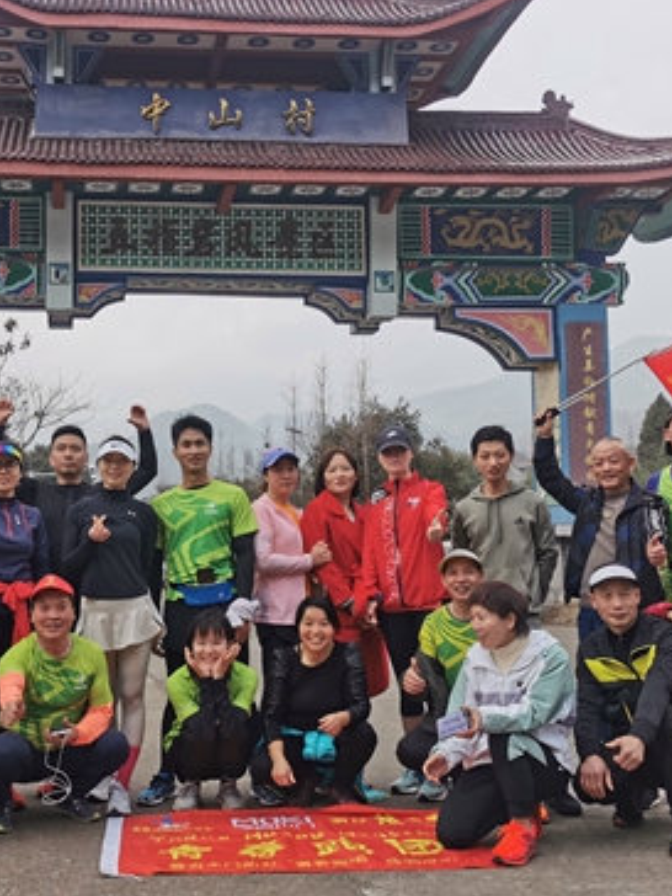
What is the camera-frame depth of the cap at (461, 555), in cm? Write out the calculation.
Opposite edges: (439, 563), (482, 560)
Real size across the line of sight ~ 18.3 cm
Apparent size = sqrt((482 - 439)**2 + (563 - 560)**2) = 43 px
Focal length ~ 1150 px
Depth = focal length * real size / apparent size = 1150 * 18.3 / 43 = 489.4 cm
